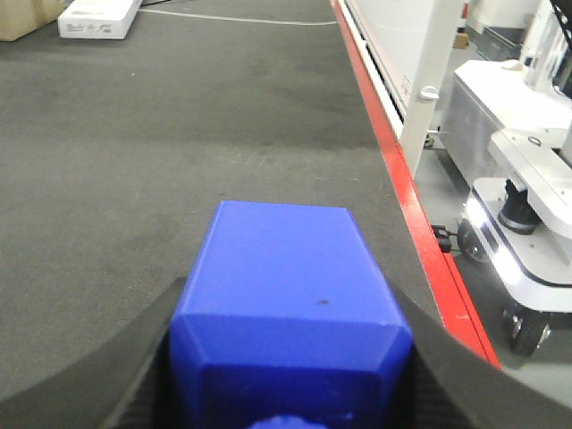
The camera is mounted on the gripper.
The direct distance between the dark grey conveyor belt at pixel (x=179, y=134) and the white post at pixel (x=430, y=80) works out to 38 cm.
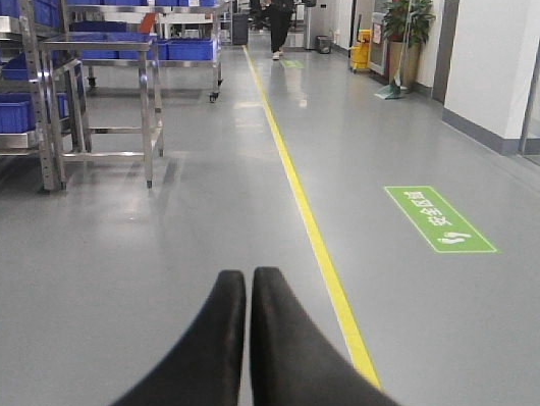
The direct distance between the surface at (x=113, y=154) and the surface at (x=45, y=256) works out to 84 cm.
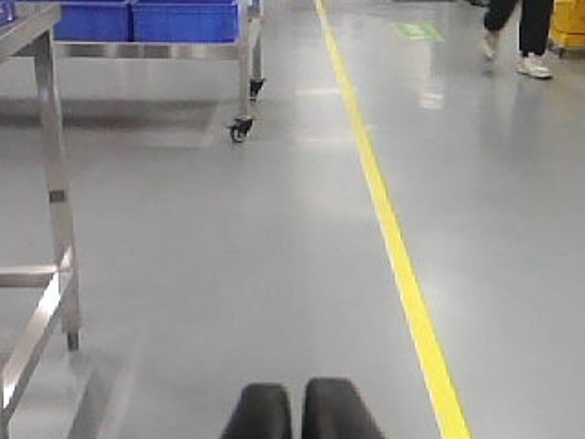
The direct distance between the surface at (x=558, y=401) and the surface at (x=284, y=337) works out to 62 cm.
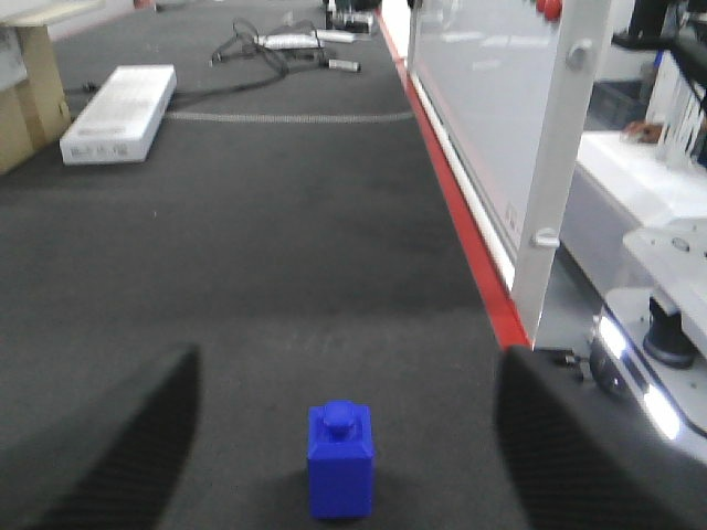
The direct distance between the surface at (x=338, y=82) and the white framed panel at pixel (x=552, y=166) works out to 104 cm.
